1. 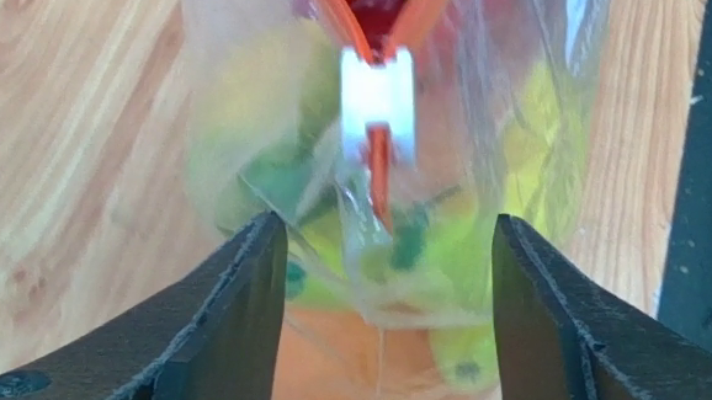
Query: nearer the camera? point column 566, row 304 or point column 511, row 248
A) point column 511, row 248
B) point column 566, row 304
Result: B
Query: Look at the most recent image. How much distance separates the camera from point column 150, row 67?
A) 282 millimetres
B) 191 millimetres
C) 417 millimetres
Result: C
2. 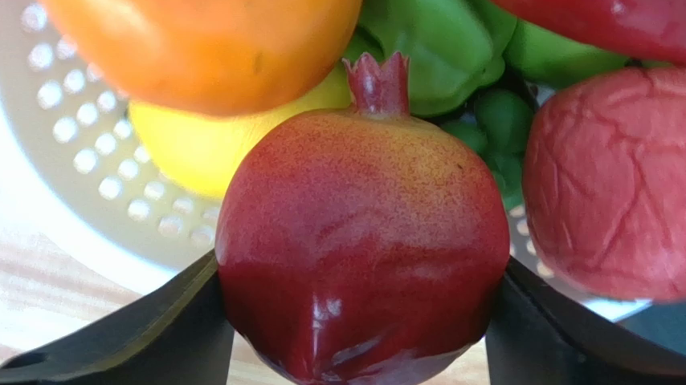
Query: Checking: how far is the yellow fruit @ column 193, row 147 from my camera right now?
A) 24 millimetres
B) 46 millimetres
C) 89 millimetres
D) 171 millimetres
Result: D
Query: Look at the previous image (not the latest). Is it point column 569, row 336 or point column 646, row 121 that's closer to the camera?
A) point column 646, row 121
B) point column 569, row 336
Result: B
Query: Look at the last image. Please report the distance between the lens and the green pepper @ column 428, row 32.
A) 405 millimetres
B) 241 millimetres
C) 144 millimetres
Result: C
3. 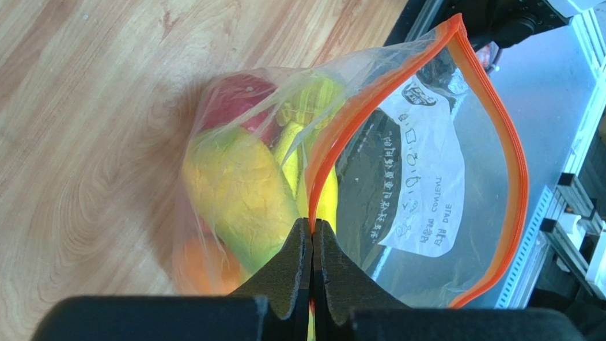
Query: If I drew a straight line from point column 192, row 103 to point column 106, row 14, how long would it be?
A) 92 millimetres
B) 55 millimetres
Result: A
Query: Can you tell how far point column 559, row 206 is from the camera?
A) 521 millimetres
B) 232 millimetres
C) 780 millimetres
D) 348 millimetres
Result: C
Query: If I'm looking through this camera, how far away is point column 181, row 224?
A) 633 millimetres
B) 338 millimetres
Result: B
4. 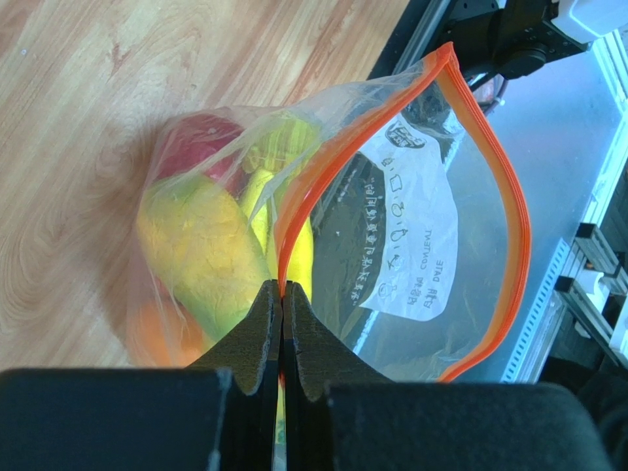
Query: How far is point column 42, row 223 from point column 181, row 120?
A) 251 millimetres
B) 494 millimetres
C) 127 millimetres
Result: C
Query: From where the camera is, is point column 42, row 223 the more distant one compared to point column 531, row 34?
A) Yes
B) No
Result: B
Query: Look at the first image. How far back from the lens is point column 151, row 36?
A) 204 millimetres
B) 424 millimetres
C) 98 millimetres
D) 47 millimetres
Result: B
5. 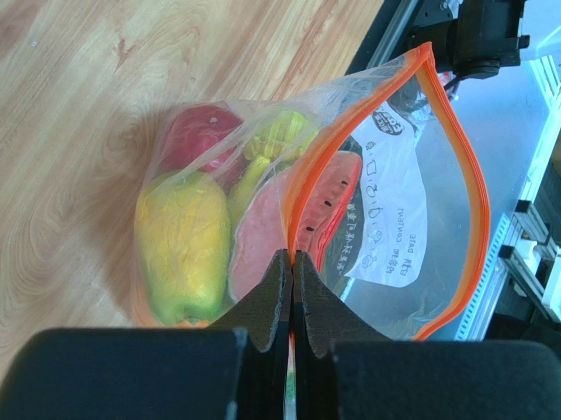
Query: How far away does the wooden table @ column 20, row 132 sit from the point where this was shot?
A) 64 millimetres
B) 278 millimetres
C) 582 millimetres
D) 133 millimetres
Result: B
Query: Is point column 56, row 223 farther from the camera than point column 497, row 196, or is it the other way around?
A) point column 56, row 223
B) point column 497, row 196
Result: B
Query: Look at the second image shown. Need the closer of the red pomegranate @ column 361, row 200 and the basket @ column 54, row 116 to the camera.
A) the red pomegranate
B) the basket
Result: A
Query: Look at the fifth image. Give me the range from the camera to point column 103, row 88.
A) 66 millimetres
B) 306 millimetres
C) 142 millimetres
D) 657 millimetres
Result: B
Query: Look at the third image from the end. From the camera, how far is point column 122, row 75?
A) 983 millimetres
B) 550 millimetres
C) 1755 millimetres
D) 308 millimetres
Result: D
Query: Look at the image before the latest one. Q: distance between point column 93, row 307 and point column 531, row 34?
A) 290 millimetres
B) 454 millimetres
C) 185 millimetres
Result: B
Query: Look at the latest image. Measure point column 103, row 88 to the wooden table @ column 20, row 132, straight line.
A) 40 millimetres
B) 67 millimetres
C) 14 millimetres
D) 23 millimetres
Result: B
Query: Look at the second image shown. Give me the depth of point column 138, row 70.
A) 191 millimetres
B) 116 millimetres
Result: B
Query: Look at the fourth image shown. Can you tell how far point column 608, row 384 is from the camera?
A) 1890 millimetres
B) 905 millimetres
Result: B
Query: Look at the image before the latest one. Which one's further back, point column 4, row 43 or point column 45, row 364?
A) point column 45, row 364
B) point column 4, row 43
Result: A
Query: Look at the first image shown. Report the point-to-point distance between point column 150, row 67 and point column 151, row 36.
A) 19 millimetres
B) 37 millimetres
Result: A
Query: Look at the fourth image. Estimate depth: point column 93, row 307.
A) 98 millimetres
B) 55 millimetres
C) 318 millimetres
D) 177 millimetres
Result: C
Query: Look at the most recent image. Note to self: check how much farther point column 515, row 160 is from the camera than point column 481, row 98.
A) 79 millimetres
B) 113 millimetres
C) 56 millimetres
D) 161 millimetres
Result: B
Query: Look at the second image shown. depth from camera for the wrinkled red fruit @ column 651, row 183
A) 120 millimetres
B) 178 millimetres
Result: A
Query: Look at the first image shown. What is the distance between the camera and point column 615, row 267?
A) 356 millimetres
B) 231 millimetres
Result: A
